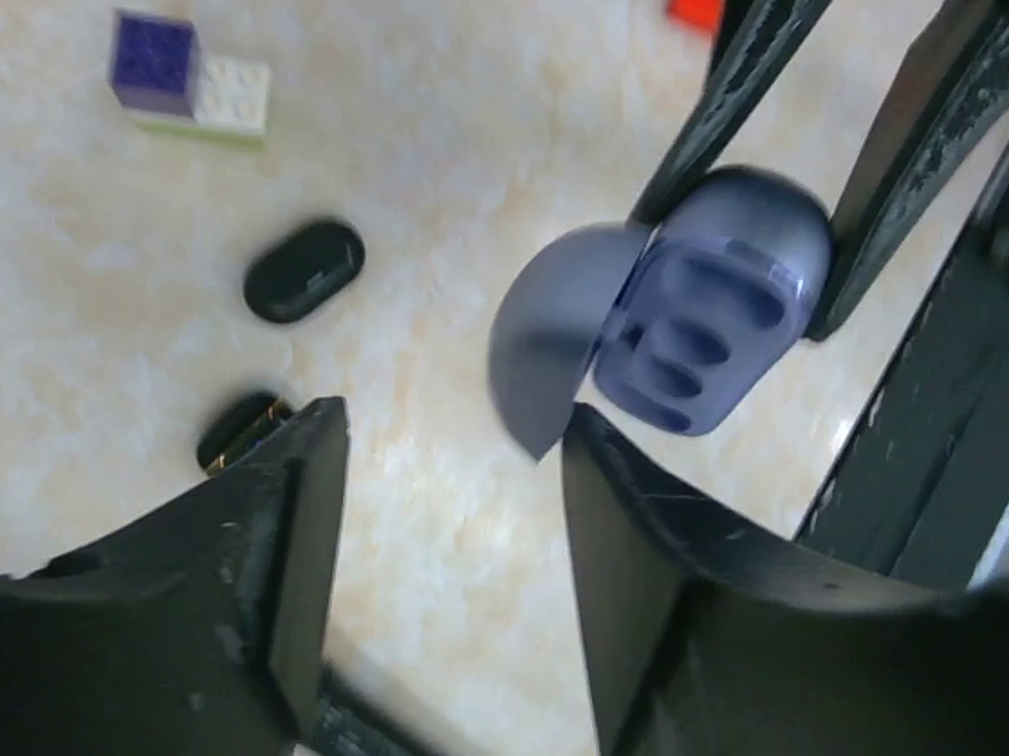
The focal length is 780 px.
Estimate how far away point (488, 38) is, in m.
0.44
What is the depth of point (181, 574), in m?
0.07
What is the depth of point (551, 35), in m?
0.45
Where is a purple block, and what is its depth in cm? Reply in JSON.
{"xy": [156, 51], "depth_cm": 32.8}
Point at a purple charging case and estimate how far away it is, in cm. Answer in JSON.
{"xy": [672, 305], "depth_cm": 11.9}
